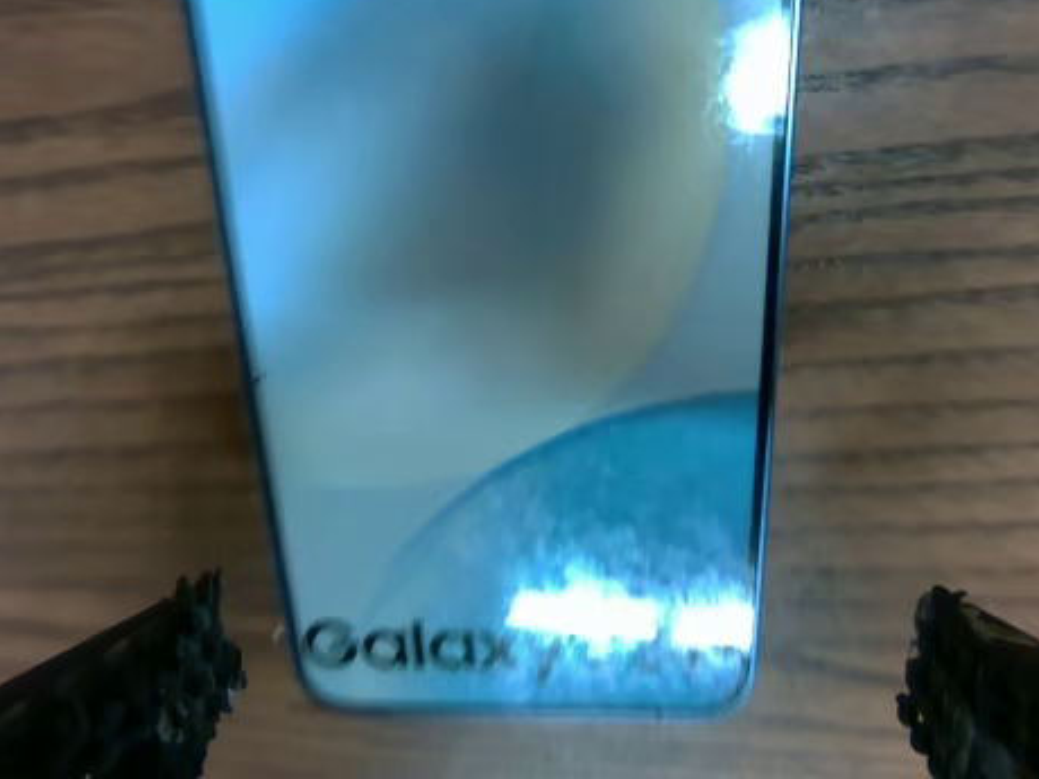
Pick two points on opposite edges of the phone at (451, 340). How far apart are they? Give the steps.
Real size ≈ 7.5 cm
Edge pixels: (240, 340), (775, 340)
Size in the image = 775 − 240 = 535 px
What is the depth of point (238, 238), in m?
0.099
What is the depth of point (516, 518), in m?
0.110
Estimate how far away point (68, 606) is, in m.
0.128
